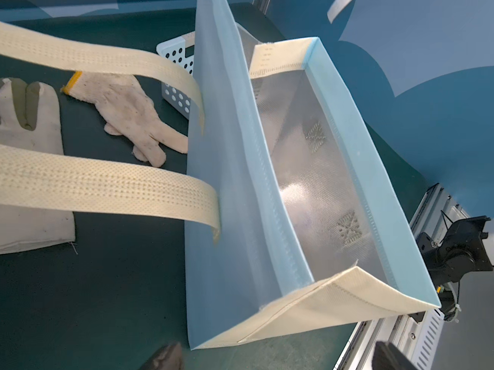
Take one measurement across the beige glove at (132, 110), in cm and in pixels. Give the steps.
Physical size ≈ 8.1 cm
Opposite edges: (111, 134), (146, 95)
Size in the image = √((146 - 111)² + (134 - 95)²) = 52 px
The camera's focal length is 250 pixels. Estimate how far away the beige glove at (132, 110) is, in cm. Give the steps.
Depth = focal length × physical size / size in the image = 250 × 8.1 / 52 = 38.9 cm
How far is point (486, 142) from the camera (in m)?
0.609
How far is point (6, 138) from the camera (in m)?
0.312
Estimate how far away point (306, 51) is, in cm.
25.6
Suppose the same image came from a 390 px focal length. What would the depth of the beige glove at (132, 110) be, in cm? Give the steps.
Depth = focal length × physical size / size in the image = 390 × 8.1 / 52 = 60.8 cm
